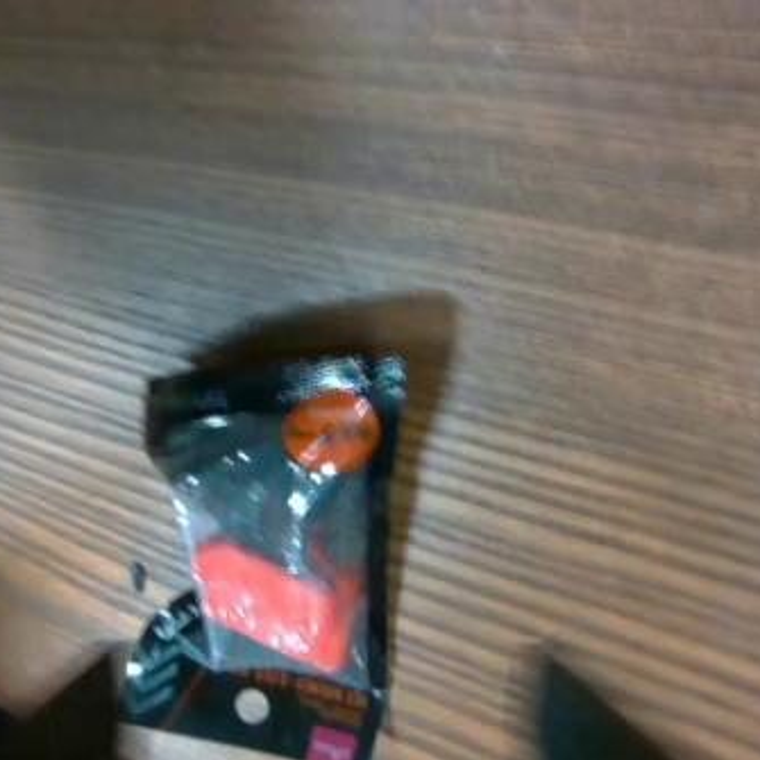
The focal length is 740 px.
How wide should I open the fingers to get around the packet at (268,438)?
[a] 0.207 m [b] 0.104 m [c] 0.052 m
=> c
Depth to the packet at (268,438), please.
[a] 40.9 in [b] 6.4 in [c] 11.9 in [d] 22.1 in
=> b
